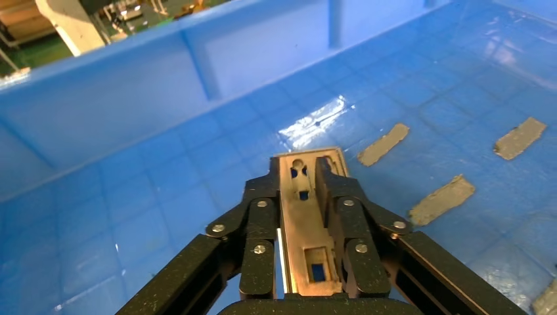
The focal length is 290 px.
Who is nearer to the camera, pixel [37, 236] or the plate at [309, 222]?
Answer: The plate at [309, 222] sits closer.
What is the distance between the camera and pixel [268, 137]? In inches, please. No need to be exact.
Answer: 8 inches from the camera.
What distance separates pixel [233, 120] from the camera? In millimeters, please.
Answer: Somewhere near 229 millimeters.
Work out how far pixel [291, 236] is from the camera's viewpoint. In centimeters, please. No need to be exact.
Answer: 15 centimeters, roughly.
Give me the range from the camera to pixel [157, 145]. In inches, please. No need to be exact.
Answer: Around 9 inches.
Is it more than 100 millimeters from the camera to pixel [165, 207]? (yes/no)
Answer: yes
